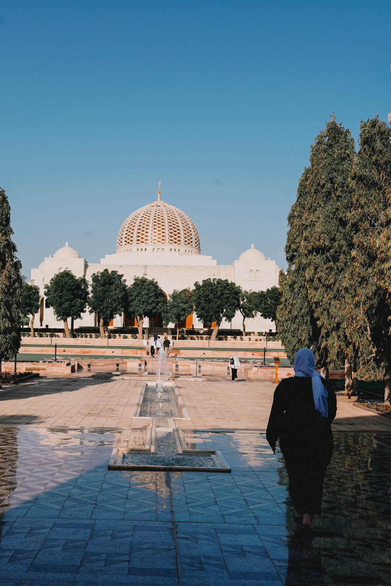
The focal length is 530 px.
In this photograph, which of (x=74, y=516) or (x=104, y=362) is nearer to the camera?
(x=74, y=516)

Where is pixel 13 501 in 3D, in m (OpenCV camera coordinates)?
(-1.57, 1.80, 4.61)

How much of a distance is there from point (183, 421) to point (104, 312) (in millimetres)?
31958

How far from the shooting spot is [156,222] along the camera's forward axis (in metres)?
58.0

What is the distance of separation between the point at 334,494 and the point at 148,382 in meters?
10.6

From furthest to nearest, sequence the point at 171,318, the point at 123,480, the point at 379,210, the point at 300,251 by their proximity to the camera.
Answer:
1. the point at 171,318
2. the point at 300,251
3. the point at 379,210
4. the point at 123,480

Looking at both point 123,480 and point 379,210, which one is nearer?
point 123,480

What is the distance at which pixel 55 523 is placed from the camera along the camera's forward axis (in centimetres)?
411

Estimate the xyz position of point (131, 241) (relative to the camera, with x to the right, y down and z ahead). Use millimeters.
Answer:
(-7003, -5598, 58188)

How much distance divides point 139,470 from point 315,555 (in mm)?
2554

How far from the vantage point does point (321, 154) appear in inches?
576

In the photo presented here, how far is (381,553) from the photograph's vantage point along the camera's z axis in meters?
3.73

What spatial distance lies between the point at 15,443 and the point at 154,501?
292 cm

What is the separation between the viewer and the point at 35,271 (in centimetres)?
5116

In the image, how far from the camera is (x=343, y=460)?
6.65 meters

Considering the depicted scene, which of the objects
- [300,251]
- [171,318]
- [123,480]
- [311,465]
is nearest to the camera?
[311,465]

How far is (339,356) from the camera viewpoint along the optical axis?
1353 cm

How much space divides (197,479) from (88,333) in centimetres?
4062

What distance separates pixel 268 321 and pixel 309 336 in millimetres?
34298

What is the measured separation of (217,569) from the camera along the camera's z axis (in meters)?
3.37

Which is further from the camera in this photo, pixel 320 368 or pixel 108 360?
pixel 108 360

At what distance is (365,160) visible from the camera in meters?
11.8

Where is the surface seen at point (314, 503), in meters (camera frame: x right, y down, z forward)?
(0.89, 1.58, 3.99)
